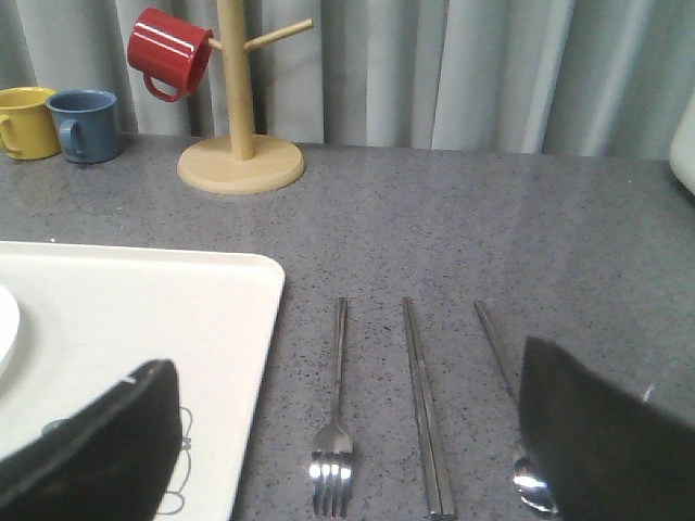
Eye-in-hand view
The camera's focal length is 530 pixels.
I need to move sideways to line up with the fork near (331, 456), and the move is one centimetre left.
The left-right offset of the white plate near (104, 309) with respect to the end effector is nineteen centimetres left.
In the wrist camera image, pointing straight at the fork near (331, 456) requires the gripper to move down.
